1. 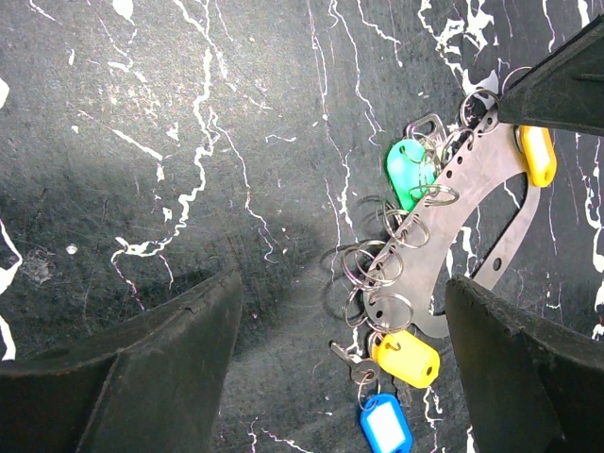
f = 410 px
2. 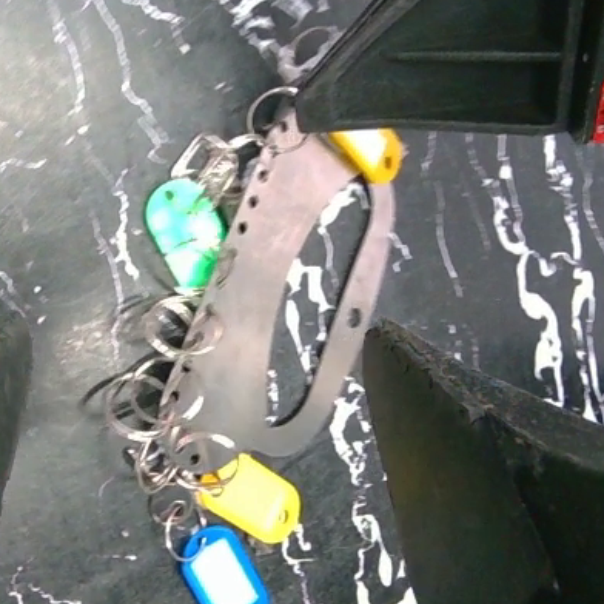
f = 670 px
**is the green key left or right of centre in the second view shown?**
left

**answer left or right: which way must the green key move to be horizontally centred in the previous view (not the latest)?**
left

